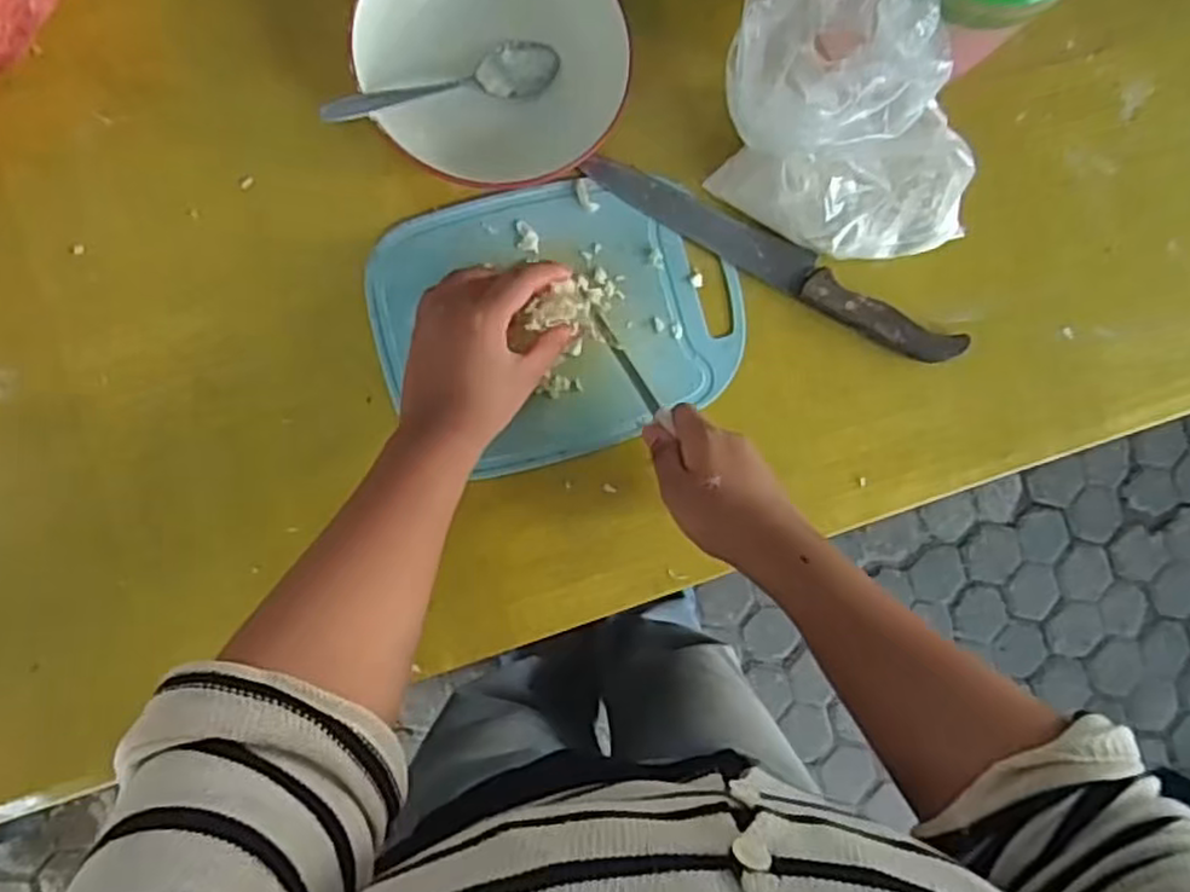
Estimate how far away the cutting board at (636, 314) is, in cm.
57.6
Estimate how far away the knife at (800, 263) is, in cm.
58.6
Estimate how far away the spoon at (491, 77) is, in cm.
54.3
